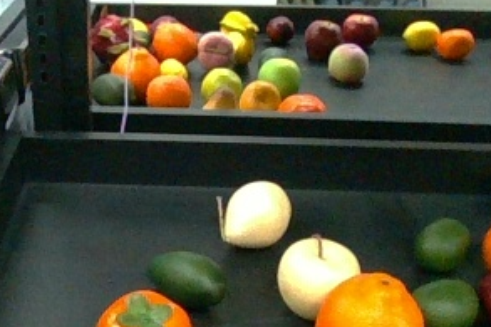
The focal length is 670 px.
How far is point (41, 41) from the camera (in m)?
1.129
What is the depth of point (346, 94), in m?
1.452
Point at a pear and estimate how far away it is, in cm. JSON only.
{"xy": [257, 215], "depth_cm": 78.5}
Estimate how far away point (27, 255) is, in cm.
78.6
